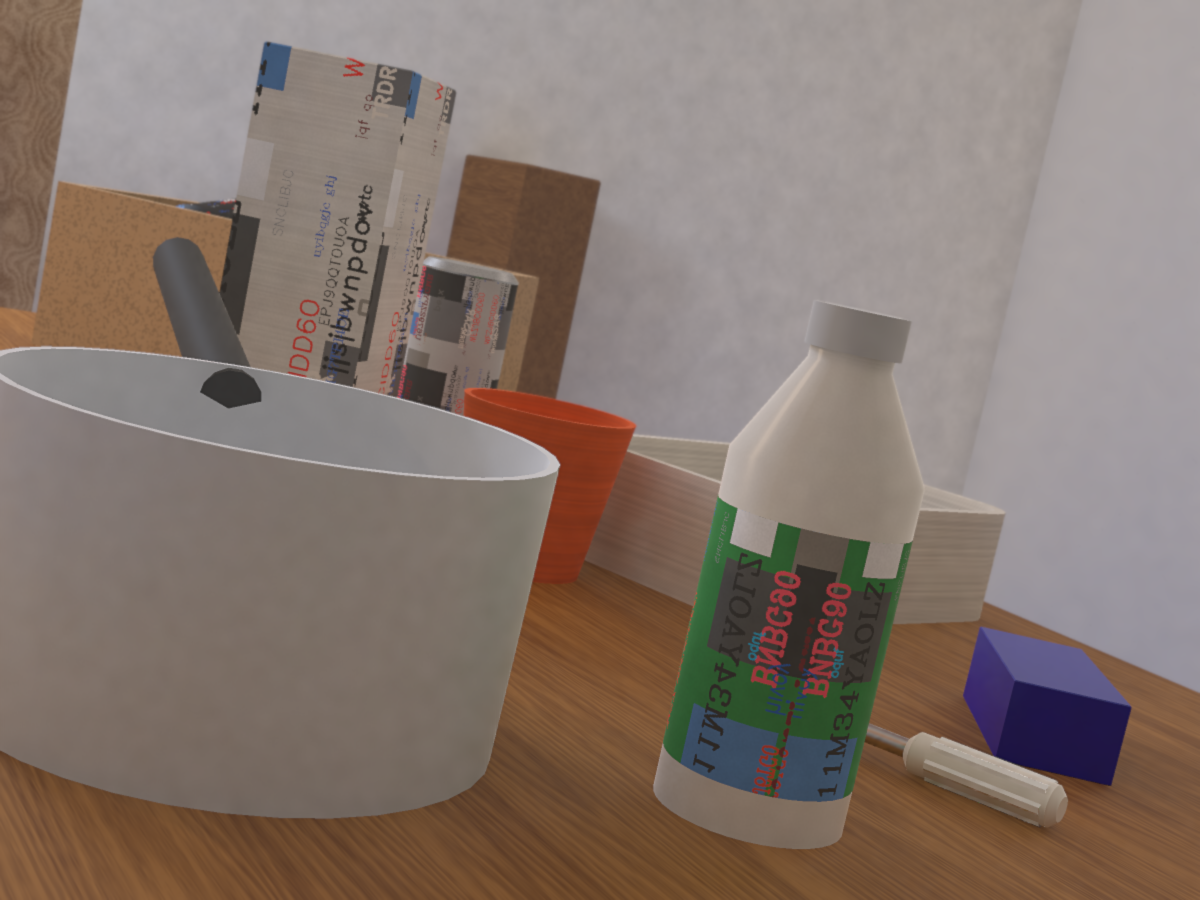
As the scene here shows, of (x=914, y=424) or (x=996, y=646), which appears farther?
(x=914, y=424)

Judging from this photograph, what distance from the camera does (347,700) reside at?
1.411 ft

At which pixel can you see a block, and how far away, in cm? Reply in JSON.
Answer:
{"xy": [1045, 706], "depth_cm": 62.6}

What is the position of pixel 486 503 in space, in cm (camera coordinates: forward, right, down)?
(44.3, -3.1, 1.4)

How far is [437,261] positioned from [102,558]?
1.494ft

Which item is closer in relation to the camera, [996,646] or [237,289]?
[996,646]

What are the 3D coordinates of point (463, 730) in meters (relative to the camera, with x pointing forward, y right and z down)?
(0.465, -0.039, 0.080)

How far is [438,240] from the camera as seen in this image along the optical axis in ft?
10.828

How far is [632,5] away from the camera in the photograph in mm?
3384

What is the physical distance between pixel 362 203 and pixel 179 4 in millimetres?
2454

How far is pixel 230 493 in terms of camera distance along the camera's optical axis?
410 millimetres

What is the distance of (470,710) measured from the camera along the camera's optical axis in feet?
1.527

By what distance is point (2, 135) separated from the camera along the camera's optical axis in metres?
2.167

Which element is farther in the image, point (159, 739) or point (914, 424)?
point (914, 424)

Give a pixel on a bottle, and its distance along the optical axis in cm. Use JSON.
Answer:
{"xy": [797, 595], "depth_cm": 47.5}

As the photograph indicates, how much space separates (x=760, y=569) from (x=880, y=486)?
0.139 feet

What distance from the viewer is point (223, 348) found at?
0.583m

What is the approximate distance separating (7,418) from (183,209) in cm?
74.2

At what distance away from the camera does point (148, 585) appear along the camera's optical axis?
0.414 meters
